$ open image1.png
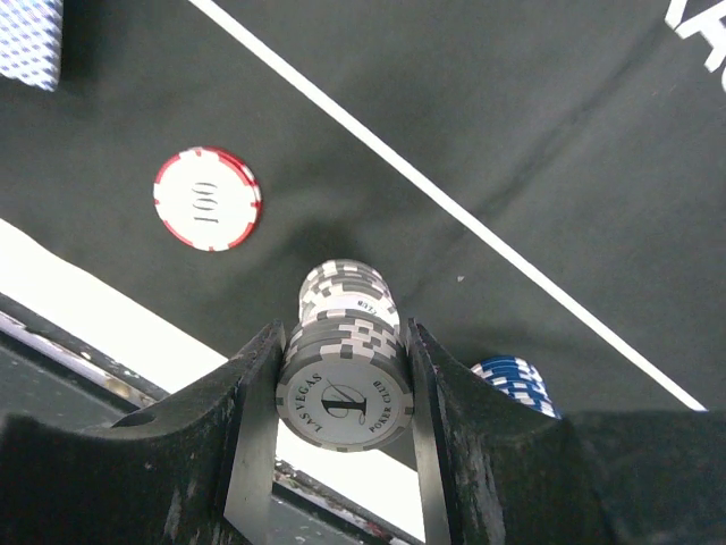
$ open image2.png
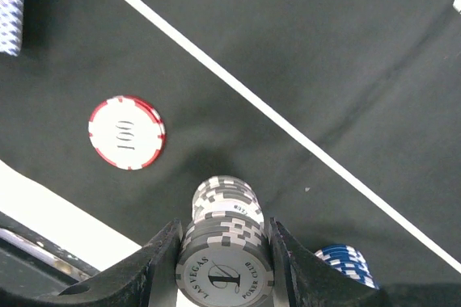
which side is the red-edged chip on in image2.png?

Left

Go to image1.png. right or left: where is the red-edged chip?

Left

